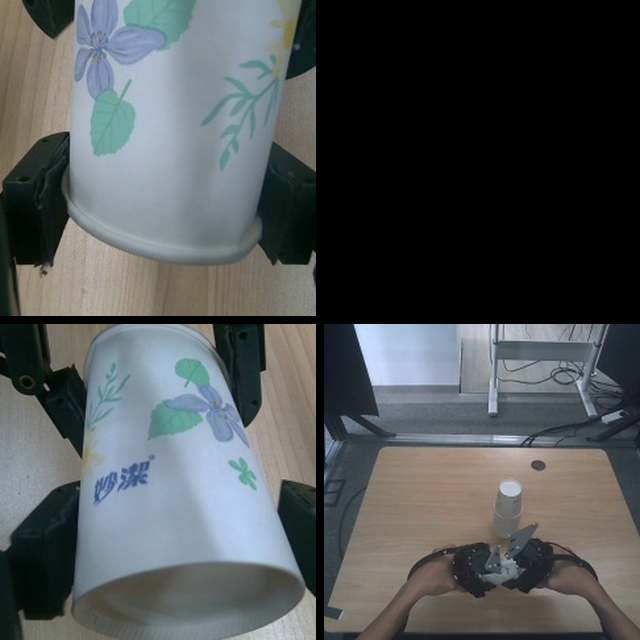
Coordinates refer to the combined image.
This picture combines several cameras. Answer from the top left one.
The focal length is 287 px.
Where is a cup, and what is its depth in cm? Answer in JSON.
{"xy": [173, 132], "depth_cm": 5.8}
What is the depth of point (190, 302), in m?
0.145
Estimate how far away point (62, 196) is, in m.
0.085
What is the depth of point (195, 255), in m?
0.066
